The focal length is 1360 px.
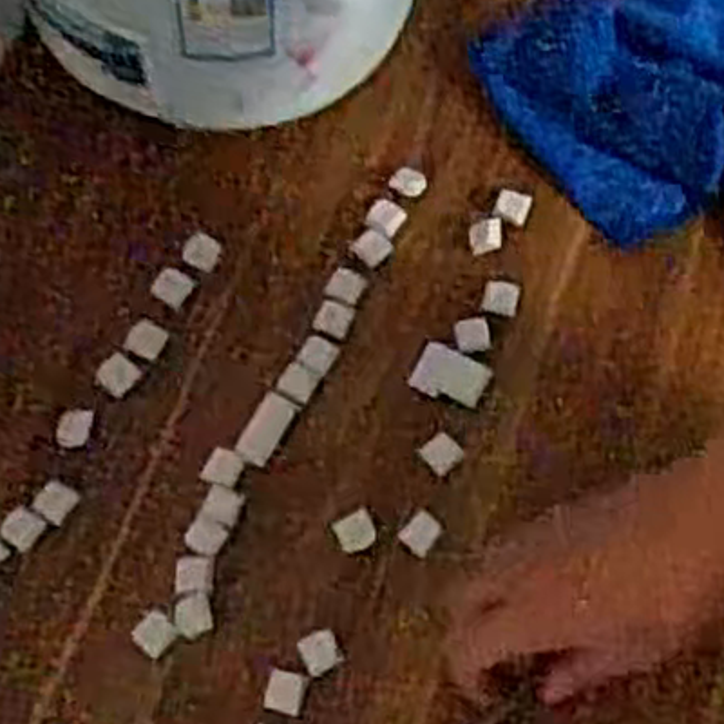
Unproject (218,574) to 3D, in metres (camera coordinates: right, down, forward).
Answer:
(-0.069, 0.102, 0.678)

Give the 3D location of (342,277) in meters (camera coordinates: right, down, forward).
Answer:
(-0.010, -0.045, 0.736)

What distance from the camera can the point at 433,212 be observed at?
2.464 feet

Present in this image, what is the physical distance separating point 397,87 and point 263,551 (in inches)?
10.82

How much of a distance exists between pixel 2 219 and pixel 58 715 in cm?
25.4

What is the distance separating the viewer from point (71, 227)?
0.737 meters

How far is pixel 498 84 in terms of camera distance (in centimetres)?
75.9

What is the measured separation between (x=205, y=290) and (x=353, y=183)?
100mm

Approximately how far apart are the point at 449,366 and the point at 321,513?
0.102m

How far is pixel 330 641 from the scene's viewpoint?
2.173ft

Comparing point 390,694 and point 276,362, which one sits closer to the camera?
point 390,694

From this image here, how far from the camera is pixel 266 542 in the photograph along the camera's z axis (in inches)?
26.83

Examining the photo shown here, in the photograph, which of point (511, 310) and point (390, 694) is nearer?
point (390, 694)

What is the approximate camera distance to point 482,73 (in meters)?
0.768

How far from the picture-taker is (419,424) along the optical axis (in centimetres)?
70.7

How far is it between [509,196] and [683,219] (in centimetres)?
9.8

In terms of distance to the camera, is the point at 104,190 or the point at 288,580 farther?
the point at 104,190

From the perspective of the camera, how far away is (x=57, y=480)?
697 mm

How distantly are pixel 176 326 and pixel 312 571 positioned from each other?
15.5cm

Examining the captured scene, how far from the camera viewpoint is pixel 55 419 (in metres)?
0.709

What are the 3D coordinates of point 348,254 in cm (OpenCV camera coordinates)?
(-0.7, -5.9, 74.5)
